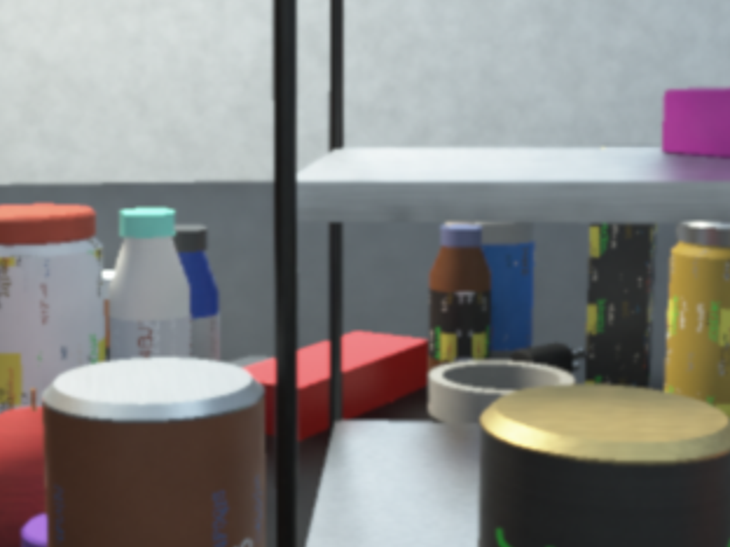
Depth to the can at (155, 543), please.
A: 0.256 m
B: 0.359 m
C: 0.503 m
D: 0.705 m
B
I need to know which of the jar at (726, 319) and the bottle at (459, 300) is farther from the camera.
A: the bottle
B: the jar
A
With point (558, 475) as zero, what's the depth of point (26, 368)?
A: 0.116 m
B: 0.262 m
C: 0.393 m
D: 0.174 m
B
Compute the depth of point (459, 368) in camera coordinates.
A: 1.537 m
B: 0.806 m
C: 0.222 m
D: 0.423 m
B
How far is the jar at (726, 319) located from the bottle at (459, 300)?
A: 0.346 m
B: 0.197 m
B
Determine the distance from point (558, 475) to the can at (155, 543).
A: 0.069 m
B: 0.124 m
B
For this image, is point (162, 293) less than 1 m away from the camera?
A: No
B: Yes
B
